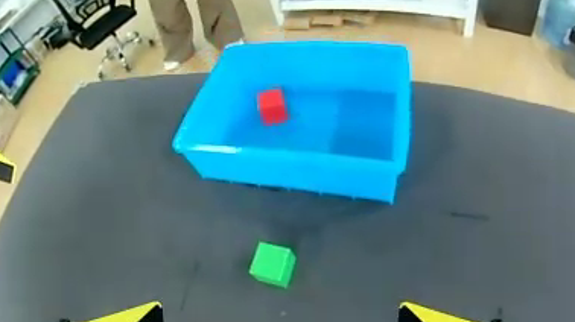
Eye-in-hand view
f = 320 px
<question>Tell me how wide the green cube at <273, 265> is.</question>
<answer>3.6 centimetres</answer>
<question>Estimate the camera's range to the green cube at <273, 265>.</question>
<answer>27.7 centimetres</answer>
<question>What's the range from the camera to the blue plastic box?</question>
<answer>35.6 centimetres</answer>
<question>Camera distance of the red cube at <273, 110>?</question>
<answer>36.7 centimetres</answer>
